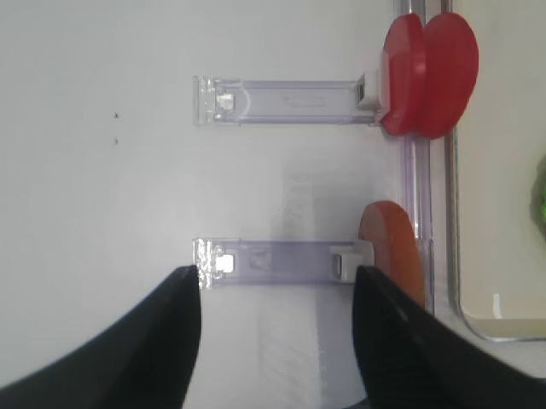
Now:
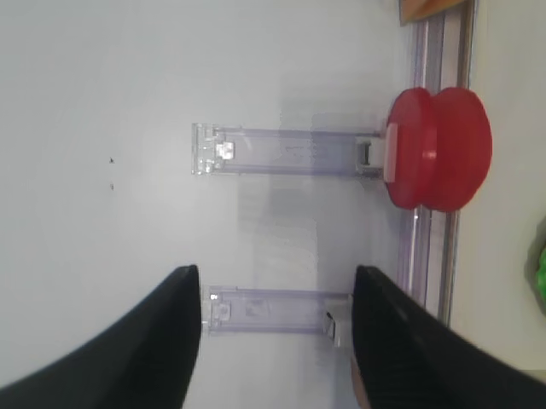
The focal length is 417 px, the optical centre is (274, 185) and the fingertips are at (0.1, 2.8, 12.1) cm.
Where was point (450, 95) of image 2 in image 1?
[437, 21]
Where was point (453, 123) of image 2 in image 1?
[441, 44]
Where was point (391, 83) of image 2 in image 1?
[379, 29]
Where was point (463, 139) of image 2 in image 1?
[451, 53]
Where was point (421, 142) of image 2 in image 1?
[410, 58]
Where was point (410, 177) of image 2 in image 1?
[403, 99]
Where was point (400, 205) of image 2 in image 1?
[395, 134]
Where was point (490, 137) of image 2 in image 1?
[476, 48]
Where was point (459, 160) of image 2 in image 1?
[449, 74]
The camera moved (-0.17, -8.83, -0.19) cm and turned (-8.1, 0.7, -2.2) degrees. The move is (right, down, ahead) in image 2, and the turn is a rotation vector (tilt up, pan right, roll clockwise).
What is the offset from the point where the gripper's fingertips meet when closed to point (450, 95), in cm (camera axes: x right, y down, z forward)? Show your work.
In image 1: (437, 21)
Lens distortion: small
Without the rotation = (437, 21) rotated by (8.1, -0.7, 2.2) degrees = (450, -44)
Disparity in y = -44 − 95 = -139 px
Pixels from centre = -44 − 185 = -229 px
Depth = (focal length × move down − pixels from centre × move ahead) ÷ disparity = (417 × (-8.83) − (-229) × (-0.19)) ÷ (-139) = (-3682.11 − 43.51) ÷ (-139) = -3725.62 ÷ (-139) = 26.8 cm
Right of the camera = (x − centre x) × depth ÷ focal length = (450 − 274) × 26.8 ÷ 417 = 11.3 cm
Down from the camera = (y − centre y) × depth ÷ focal length = (95 − 185) × 26.8 ÷ 417 = -5.8 cm
Offset = (right, down, depth) − fingertips = (11.3, -5.8, 26.8) − (0.1, 2.8, 12.1) = (11.2, -8.6, 14.7) cm
Between the fingers? no
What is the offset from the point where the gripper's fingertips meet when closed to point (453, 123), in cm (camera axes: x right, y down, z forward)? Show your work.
In image 1: (441, 44)
Lens distortion: small
Without the rotation = (441, 44) rotated by (8.1, -0.7, 2.2) degrees = (452, -18)
Disparity in y = -18 − 123 = -141 px
Pixels from centre = -18 − 185 = -203 px
Depth = (focal length × move down − pixels from centre × move ahead) ÷ disparity = (417 × (-8.83) − (-203) × (-0.19)) ÷ (-141) = (-3682.11 − 38.57) ÷ (-141) = -3720.68 ÷ (-141) = 26.4 cm
Right of the camera = (x − centre x) × depth ÷ focal length = (453 − 274) × 26.4 ÷ 417 = 11.3 cm
Down from the camera = (y − centre y) × depth ÷ focal length = (123 − 185) × 26.4 ÷ 417 = -3.9 cm
Offset = (right, down, depth) − fingertips = (11.3, -3.9, 26.4) − (0.1, 2.8, 12.1) = (11.2, -6.7, 14.3) cm
Between the fingers? no
